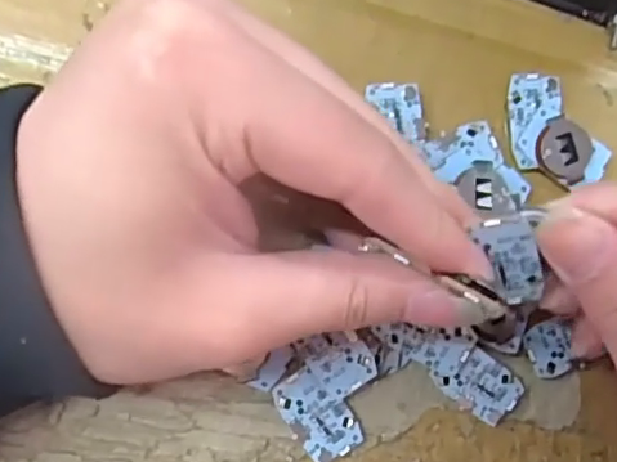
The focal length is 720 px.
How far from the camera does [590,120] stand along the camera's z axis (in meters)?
0.233

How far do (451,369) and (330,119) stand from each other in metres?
0.105

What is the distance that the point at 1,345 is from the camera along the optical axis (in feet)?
0.474

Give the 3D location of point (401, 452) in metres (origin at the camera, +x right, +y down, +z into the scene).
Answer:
(0.029, 0.070, 0.221)

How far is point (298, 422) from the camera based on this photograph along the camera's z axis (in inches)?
8.41

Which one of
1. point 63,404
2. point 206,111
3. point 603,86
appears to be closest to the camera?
point 206,111

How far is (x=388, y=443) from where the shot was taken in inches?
8.73

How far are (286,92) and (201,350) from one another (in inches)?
2.18

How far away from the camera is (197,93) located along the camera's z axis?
13.3 centimetres

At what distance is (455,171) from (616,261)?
0.242 feet

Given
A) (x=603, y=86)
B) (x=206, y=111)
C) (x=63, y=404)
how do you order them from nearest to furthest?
(x=206, y=111) → (x=63, y=404) → (x=603, y=86)

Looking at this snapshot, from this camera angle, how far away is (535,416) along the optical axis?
8.94 inches

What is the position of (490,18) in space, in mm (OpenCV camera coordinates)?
(59, -69, 237)

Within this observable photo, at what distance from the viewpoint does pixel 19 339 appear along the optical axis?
0.144 metres

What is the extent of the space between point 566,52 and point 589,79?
12 mm

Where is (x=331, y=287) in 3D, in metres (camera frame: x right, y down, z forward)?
(0.005, 0.013, 0.159)

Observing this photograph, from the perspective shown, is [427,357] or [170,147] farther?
[427,357]

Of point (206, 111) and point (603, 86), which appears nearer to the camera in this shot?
point (206, 111)

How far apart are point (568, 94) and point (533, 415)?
10.6 centimetres

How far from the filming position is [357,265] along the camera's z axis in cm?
16.1

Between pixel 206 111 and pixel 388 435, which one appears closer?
pixel 206 111

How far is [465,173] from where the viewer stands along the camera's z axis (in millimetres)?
222
